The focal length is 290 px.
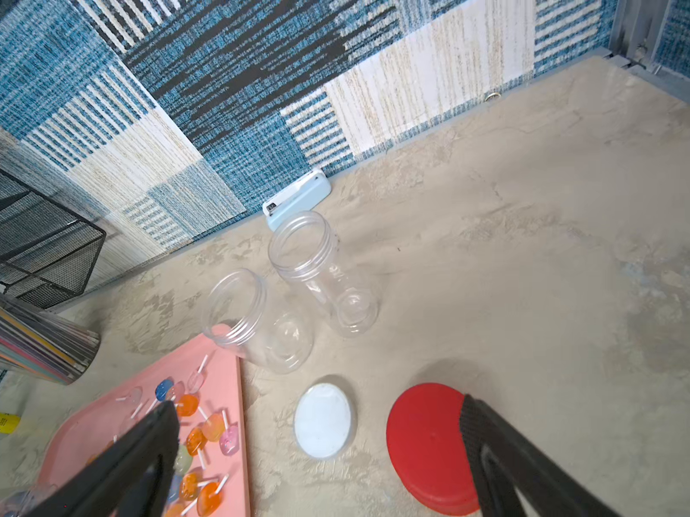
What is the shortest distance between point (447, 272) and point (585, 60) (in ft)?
1.029

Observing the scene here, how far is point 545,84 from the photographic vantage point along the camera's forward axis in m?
0.380

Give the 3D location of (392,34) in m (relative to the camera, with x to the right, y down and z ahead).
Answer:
(0.057, -0.260, 0.366)

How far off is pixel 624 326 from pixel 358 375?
0.641 ft

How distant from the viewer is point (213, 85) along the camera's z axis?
14.77 inches

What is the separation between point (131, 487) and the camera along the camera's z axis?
0.230 feet

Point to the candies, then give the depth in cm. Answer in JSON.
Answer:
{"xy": [186, 406], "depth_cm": 31.2}

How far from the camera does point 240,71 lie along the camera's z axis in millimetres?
369

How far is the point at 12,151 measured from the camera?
1.287ft

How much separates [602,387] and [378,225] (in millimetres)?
232

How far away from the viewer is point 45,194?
1.470 feet

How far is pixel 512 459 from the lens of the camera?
7.7 centimetres

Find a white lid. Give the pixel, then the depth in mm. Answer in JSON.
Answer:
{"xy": [322, 421], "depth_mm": 247}

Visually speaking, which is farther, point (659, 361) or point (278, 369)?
point (278, 369)

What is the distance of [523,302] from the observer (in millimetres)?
251

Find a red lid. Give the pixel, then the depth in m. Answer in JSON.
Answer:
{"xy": [428, 442], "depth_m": 0.195}

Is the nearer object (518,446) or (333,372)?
(518,446)

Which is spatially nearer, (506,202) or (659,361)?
(659,361)

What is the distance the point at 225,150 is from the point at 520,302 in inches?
16.81

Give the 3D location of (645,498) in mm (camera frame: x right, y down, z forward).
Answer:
(162, 122, 174)

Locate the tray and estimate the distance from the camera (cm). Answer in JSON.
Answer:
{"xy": [92, 429], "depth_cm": 35.4}
